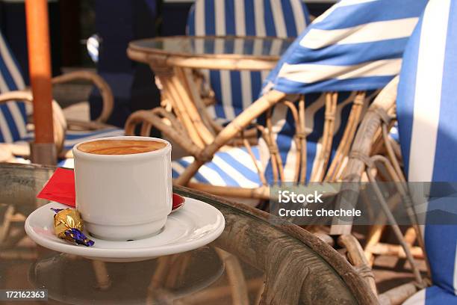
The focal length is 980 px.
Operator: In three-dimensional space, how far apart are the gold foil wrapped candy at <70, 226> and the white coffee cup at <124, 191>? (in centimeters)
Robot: 4.9 cm
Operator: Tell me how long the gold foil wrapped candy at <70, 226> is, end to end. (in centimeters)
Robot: 3.7 cm
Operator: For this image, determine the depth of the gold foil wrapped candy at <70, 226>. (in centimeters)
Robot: 68.5 cm
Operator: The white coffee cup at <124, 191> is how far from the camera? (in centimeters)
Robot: 67.1 cm
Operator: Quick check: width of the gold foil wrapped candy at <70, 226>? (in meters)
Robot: 0.021 m
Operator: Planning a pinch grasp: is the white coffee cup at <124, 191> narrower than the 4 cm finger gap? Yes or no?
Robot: No
